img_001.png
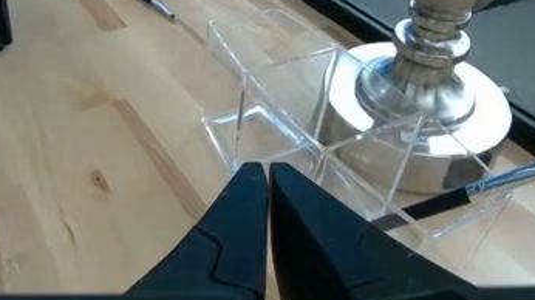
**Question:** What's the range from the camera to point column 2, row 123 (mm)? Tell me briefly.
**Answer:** The depth is 328 mm.

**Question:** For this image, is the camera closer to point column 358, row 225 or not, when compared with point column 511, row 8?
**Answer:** Yes

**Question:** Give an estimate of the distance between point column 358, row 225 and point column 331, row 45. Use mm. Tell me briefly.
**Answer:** Straight line: 398 mm.

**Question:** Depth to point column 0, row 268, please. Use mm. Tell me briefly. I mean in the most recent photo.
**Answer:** Somewhere near 253 mm.

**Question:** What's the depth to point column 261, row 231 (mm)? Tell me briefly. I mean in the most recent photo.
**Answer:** About 75 mm.

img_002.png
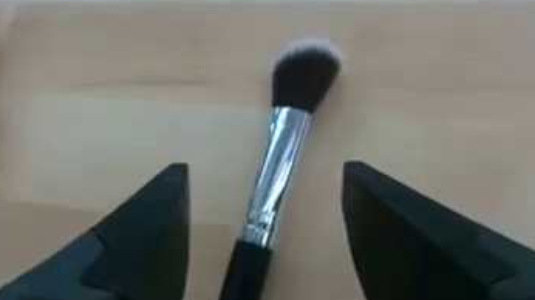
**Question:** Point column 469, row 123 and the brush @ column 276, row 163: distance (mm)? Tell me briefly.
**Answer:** Approximately 66 mm.

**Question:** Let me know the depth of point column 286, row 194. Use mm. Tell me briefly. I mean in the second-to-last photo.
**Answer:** Roughly 89 mm.

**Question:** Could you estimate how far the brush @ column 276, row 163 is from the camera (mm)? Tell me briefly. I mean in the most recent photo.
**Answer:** It's roughly 172 mm from the lens.

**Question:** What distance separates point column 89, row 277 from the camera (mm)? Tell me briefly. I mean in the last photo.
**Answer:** About 61 mm from the camera.

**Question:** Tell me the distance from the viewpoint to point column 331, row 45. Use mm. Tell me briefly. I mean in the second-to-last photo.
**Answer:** The depth is 458 mm.

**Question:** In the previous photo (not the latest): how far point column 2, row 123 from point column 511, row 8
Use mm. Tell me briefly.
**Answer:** About 2747 mm.

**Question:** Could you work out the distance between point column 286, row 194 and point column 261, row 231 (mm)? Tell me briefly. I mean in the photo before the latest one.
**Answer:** My estimate is 15 mm.

